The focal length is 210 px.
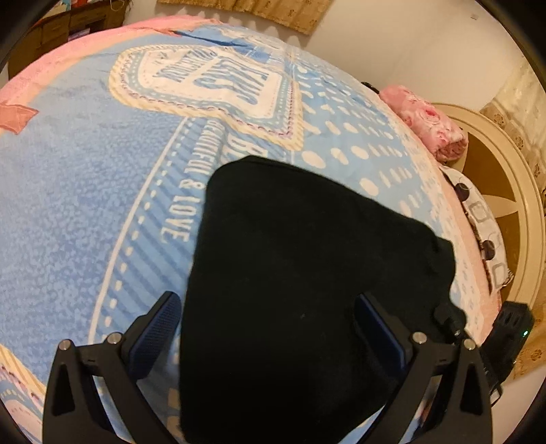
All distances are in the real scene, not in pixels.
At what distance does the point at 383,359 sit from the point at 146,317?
10.5cm

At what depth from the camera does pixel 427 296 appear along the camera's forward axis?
150 millimetres

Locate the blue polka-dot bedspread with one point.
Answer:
(85, 204)

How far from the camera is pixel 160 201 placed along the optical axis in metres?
0.129

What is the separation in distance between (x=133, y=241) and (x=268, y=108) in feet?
0.774

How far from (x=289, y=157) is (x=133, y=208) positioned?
162 mm

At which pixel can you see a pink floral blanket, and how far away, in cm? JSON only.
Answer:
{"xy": [426, 123], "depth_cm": 73.0}

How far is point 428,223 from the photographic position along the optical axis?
0.305 metres

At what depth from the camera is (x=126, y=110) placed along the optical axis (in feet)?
0.511

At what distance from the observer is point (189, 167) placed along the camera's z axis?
153 mm

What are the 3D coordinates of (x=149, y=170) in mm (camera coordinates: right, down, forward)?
(-90, -48, 138)

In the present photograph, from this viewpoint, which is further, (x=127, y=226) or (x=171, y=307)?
(x=127, y=226)

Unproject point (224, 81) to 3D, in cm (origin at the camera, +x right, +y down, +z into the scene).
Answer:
(-6.2, -22.1, 24.2)

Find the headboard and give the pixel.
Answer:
(504, 178)

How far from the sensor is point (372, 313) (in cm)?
8.6

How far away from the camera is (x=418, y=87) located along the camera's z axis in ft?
3.663

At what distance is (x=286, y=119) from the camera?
9.88 inches

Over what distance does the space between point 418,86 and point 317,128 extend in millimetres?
1886

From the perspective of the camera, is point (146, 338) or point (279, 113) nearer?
point (146, 338)

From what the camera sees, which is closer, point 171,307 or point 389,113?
point 171,307

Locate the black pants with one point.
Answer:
[307,273]
